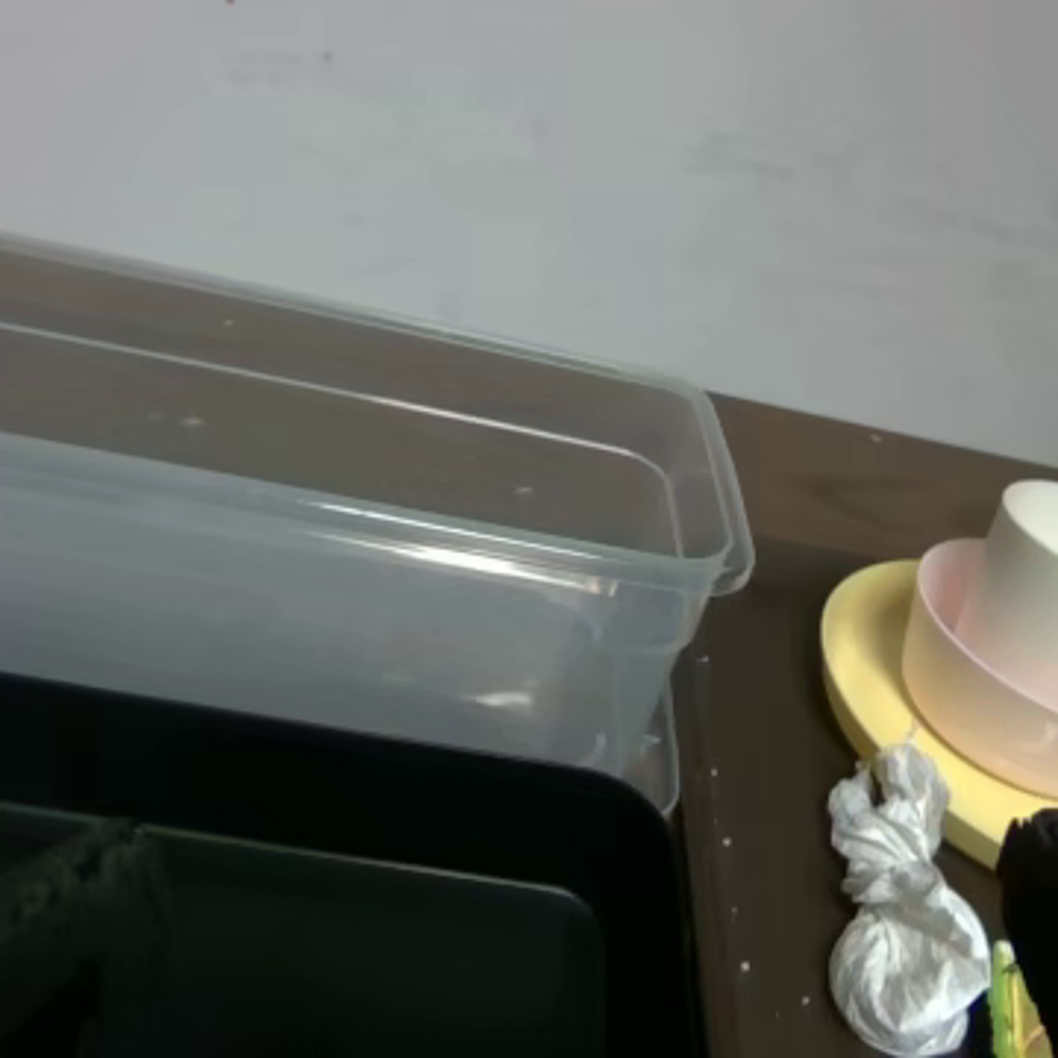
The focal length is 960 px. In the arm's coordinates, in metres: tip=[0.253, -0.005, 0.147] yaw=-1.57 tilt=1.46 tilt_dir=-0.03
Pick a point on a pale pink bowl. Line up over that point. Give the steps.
Pale pink bowl: at (1056, 753)
Going straight down, the gripper lands: below the picture
Error right in the picture ≈ 0.204 m
Error up in the picture ≈ 0.178 m
Picture right, in the arm's axes = (cos(yaw), sin(yaw)) = (cos(-1.57), sin(-1.57)) = (0.001, -1.000)
Picture up, in the arm's axes = (-sin(yaw), cos(yaw)) = (1.000, 0.001)
Move = error right × picture right + error up × picture up = 0.204 × (0.001, -1.000) + 0.178 × (1.000, 0.001) = (0.178, -0.204) m
New position = tip + move = (0.253, -0.005) + (0.178, -0.204) = (0.431, -0.209) m
Distance to move = √(0.178² + (-0.204)²) = 0.271 m
Lined up to begin with (within 0.02 m)? 0.271 ≥ 0.02, so no
